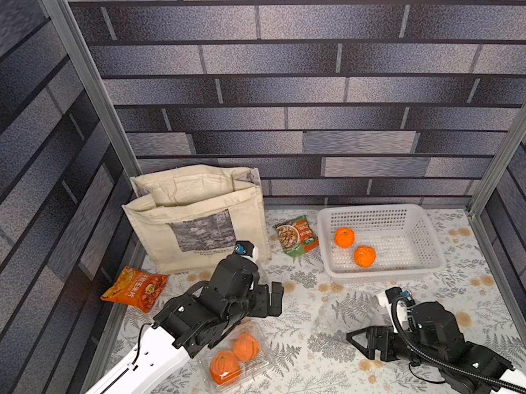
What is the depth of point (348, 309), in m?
0.98
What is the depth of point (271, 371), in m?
0.87
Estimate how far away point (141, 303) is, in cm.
95.5
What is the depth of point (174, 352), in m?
0.47
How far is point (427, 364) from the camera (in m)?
0.64
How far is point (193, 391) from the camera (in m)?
0.84
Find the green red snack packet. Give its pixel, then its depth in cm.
(296, 238), 113.6 cm
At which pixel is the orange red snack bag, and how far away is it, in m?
(138, 289), 0.970 m
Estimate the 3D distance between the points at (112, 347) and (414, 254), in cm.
93.7
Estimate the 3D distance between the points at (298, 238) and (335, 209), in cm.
15.6
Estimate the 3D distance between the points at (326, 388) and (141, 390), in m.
0.51
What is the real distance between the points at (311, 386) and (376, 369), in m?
0.17
